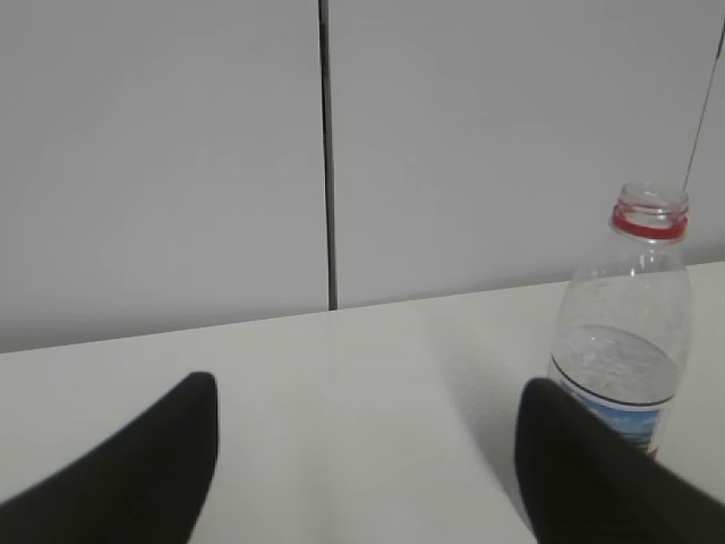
Give the depth of point (172, 244) relative to the camera. (Unit: mm) Tell me briefly. Around 519 mm.
Taking depth into account, what's the distance between point (468, 180) and point (528, 163)? (Unit: mm) Tell me briefly. Just about 65 mm.
Can you tell if point (335, 219) is closer to the camera than point (221, 484)? (Y/N) N
Estimate the distance between the camera and point (457, 33). (Unit: mm) Tell me briefly. Roughly 483 mm.
Let me know the depth of point (7, 88). (Unit: mm) Tell me briefly. Looks like 429 mm.
In this picture, how far from the camera is point (528, 163)? (Unit: mm) Tell me briefly. 562 mm.
please estimate depth for point (468, 180)
(Unit: mm) Tell me briefly. 555 mm or so.
Could you tell me how far apart point (7, 88) and point (172, 244) really are? (Unit: mm) Tell me briefly. Around 176 mm, point to point.
